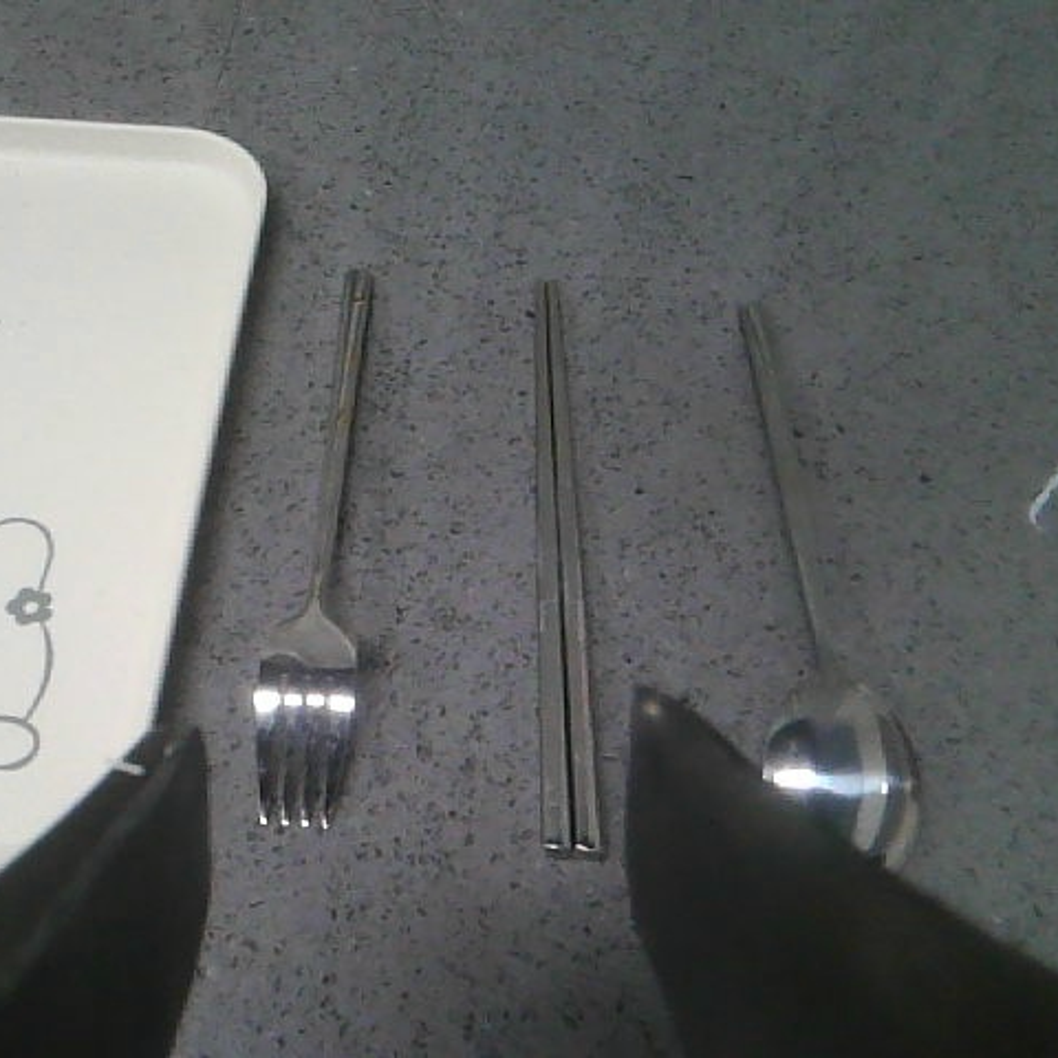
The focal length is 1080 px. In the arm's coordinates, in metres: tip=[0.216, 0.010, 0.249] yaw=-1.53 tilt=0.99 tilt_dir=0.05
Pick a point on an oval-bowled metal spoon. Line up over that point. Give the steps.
Oval-bowled metal spoon: pixel (838, 754)
Where the gripper would land: (452, 1053)
Gap right in the picture ≈ 0.097 m
Gap up in the picture ≈ 0.064 m
Picture right, in the arm's axes = (cos(yaw), sin(yaw)) = (cos(-1.53), sin(-1.53)) = (0.041, -0.999)
Picture up, in the arm's axes = (-sin(yaw), cos(yaw)) = (0.999, 0.041)
Move = gap right * picture right + gap up * picture up = 0.097 * (0.041, -0.999) + 0.064 * (0.999, 0.041) = (0.068, -0.094) m
New position = tip + move = (0.216, 0.010) + (0.068, -0.094) = (0.284, -0.084) m
Length of the move = sqrt(0.068^2 + (-0.094)^2) = 0.116 m
Already lined up (within 0.02 m)? 0.116 >= 0.02, so no
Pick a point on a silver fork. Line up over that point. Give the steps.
Silver fork: pixel (305, 695)
Where the gripper would land: (452, 1053)
Gap right in the picture ≈ -0.034 m
Gap up in the picture ≈ 0.079 m
Picture right, in the arm's axes = (cos(yaw), sin(yaw)) = (cos(-1.53), sin(-1.53)) = (0.041, -0.999)
Picture up, in the arm's axes = (-sin(yaw), cos(yaw)) = (0.999, 0.041)
Move = gap right * picture right + gap up * picture up = -0.034 * (0.041, -0.999) + 0.079 * (0.999, 0.041) = (0.078, 0.037) m
New position = tip + move = (0.216, 0.010) + (0.078, 0.037) = (0.294, 0.047) m
Length of the move = sqrt(0.078^2 + 0.037^2) = 0.086 m
Already lined up (within 0.02 m)? 0.086 >= 0.02, so no
